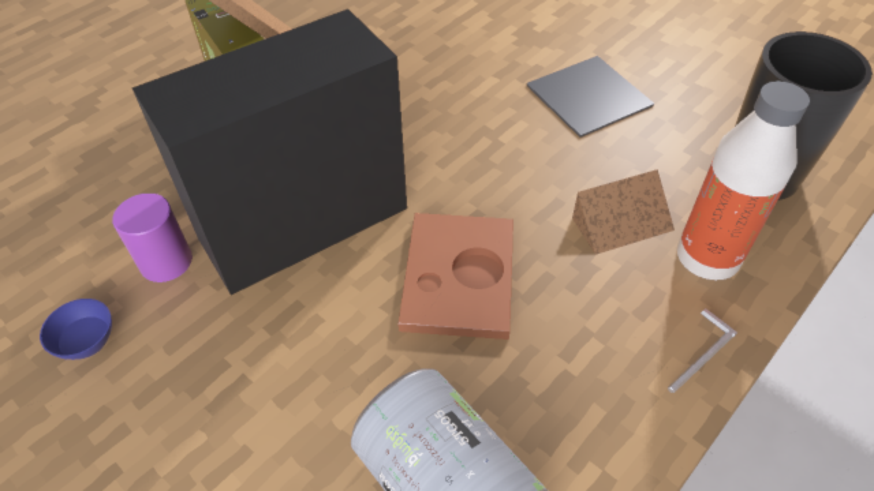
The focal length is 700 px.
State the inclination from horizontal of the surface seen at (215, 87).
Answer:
0 deg.
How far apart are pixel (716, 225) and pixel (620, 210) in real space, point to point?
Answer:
0.087 m.
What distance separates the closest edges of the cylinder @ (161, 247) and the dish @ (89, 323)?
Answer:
0.040 m.
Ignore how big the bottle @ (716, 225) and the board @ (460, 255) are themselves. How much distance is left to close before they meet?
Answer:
0.138 m.
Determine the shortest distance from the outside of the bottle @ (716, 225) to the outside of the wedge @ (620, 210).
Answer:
0.009 m.
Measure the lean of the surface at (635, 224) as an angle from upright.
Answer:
52 deg.
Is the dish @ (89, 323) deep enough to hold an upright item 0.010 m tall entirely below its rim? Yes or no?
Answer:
Yes.
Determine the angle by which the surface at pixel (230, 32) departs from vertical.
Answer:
90 deg.
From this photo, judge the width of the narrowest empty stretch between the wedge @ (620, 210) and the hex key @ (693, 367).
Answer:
0.079 m.
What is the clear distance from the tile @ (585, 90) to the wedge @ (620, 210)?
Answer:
0.089 m.
